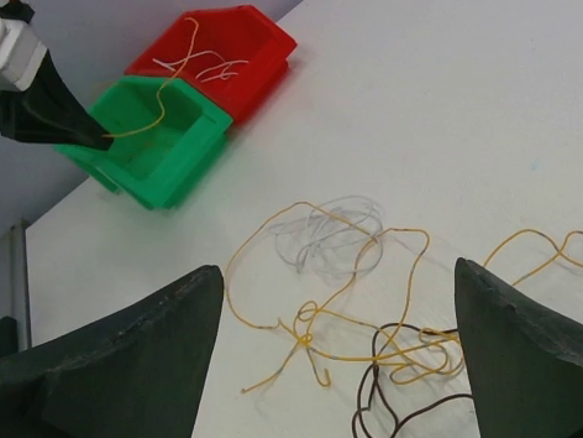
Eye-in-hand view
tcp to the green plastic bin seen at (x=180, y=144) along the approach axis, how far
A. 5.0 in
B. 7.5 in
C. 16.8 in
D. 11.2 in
D
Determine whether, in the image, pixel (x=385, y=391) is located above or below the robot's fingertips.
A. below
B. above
A
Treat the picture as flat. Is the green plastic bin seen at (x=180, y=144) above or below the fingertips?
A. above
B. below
A
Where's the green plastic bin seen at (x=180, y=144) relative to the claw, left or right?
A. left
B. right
A
